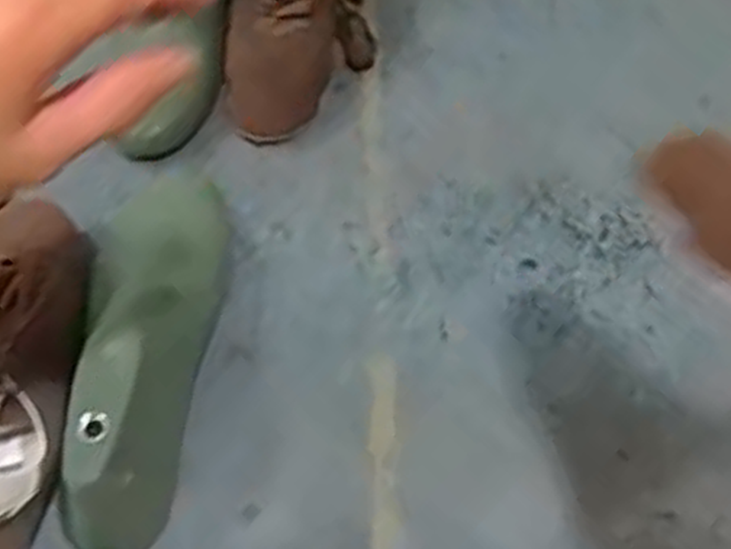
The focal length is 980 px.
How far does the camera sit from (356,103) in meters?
0.73

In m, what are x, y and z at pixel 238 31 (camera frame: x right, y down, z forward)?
(-0.095, -0.183, 0.727)

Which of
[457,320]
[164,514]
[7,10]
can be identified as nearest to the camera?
[7,10]

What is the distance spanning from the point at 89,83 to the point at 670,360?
411mm

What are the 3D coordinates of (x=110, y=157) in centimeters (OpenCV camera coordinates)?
(-17.9, -8.2, 67.9)

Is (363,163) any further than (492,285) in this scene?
Yes

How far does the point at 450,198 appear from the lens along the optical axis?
0.67 meters

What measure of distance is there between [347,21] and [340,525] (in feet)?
1.24

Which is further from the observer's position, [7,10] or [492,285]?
[492,285]

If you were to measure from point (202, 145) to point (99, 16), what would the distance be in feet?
1.39

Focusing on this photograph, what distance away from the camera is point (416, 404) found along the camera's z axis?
585mm

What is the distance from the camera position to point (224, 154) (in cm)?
69.9

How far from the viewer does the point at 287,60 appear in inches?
27.32

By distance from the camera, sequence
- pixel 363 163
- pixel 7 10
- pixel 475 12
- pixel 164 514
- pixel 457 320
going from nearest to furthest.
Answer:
pixel 7 10
pixel 164 514
pixel 457 320
pixel 363 163
pixel 475 12

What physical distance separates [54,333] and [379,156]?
271 mm

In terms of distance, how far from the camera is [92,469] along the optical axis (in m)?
0.49

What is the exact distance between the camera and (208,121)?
0.71m

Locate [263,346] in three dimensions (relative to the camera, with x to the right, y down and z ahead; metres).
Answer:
(-0.065, 0.045, 0.617)

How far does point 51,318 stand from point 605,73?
43.3 cm

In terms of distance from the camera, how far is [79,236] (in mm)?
637

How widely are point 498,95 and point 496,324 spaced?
7.89 inches

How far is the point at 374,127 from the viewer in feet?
2.35

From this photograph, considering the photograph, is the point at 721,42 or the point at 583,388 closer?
the point at 583,388
